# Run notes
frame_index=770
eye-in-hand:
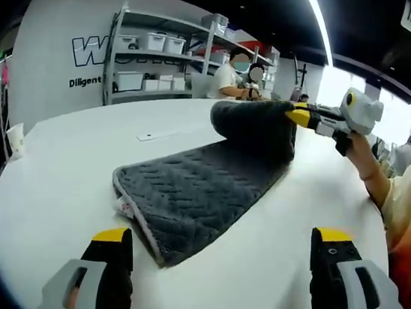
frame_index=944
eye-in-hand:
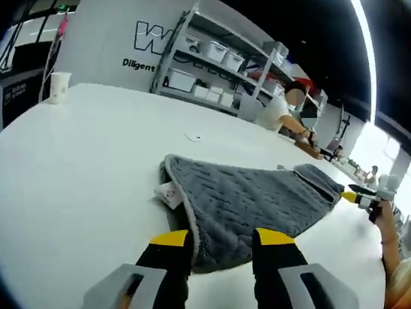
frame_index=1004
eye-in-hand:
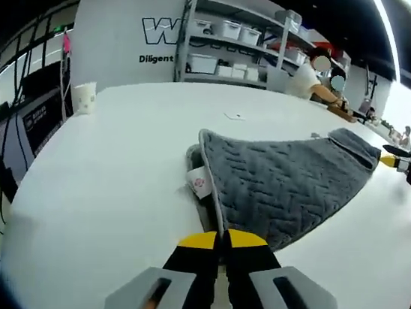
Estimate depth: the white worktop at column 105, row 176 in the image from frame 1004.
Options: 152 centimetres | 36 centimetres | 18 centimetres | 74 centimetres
18 centimetres
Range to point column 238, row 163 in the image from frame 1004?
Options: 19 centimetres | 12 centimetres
19 centimetres
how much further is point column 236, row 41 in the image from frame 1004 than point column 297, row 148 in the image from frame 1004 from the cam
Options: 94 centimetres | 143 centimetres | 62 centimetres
143 centimetres
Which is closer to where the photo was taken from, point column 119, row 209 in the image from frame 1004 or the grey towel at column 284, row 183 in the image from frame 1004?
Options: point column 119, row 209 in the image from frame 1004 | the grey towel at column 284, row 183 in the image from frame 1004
point column 119, row 209 in the image from frame 1004
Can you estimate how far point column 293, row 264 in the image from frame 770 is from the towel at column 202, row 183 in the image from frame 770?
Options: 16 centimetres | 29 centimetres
16 centimetres
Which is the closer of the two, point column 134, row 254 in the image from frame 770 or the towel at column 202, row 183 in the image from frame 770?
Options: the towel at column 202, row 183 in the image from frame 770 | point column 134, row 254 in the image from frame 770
point column 134, row 254 in the image from frame 770
